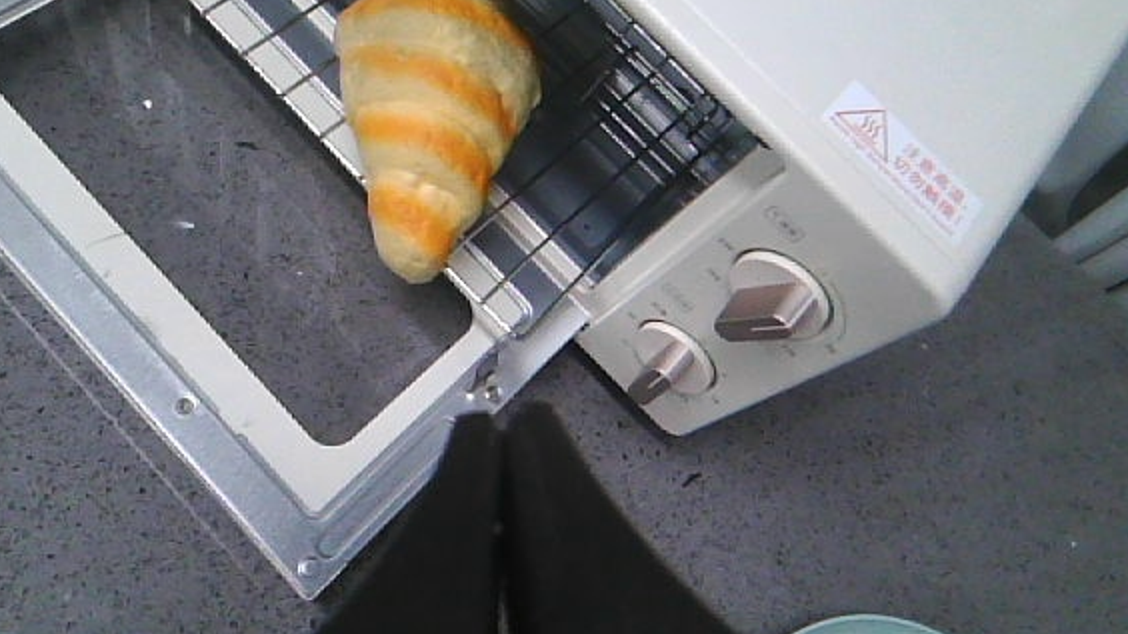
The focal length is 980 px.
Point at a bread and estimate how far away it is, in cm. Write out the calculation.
Pixel: (439, 73)
Endpoints: (352, 125), (539, 83)
Apparent size = √((539 − 352)² + (125 − 83)²) = 192 px
Physical size ≈ 7.5 cm
Distance from the camera = focal length × physical size ÷ apparent size = 980 × 7.5 ÷ 192 = 38.3 cm
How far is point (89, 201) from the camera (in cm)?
37.7
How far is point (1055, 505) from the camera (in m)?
0.525
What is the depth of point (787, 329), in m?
0.308
